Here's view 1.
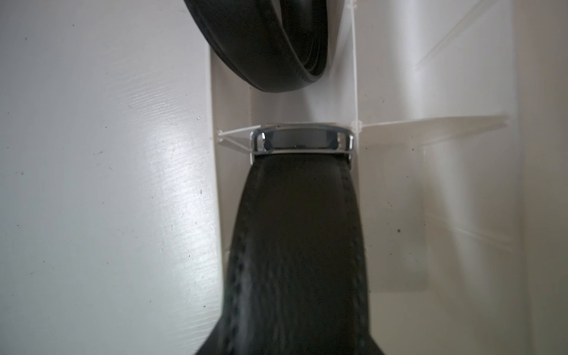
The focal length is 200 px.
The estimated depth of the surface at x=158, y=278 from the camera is 0.192 meters.
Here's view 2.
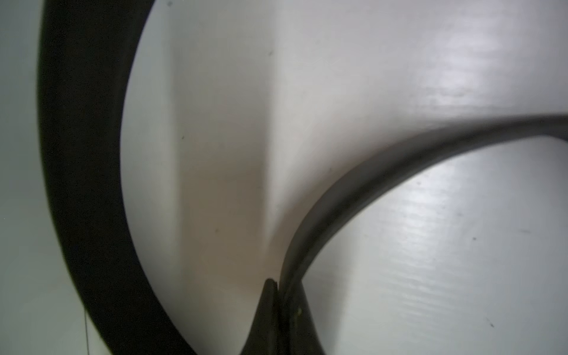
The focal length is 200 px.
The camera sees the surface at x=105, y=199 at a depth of 0.120 meters.
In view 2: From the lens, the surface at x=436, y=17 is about 0.067 meters away.
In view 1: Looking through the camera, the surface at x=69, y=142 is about 0.195 meters away.
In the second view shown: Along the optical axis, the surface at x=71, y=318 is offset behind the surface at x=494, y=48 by 0.113 meters.
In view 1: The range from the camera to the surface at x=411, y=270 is 0.173 meters.
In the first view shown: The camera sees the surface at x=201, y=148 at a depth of 0.190 meters.
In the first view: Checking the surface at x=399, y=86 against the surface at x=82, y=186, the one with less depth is the surface at x=399, y=86.
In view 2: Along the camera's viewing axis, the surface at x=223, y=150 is 0.099 meters out.
